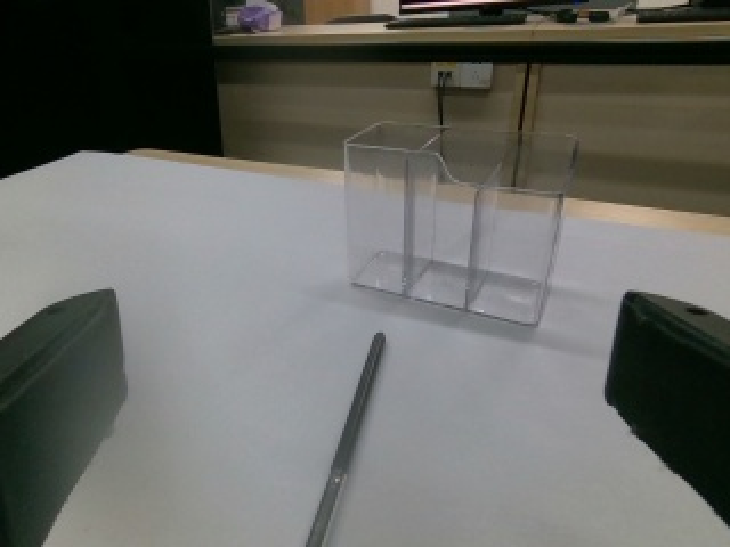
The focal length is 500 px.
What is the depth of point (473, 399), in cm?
24.7
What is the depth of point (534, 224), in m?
0.27
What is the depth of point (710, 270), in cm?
34.2
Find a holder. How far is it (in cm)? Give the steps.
Location: (455, 190)
Edge pixels: (346, 214), (560, 231)
Size in the image = sqrt((560 - 346)**2 + (231 - 214)**2) = 215 px
Actual size ~ 12.7 cm
Depth = focal length * actual size / size in the image = 500 * 12.7 / 215 = 29.5 cm
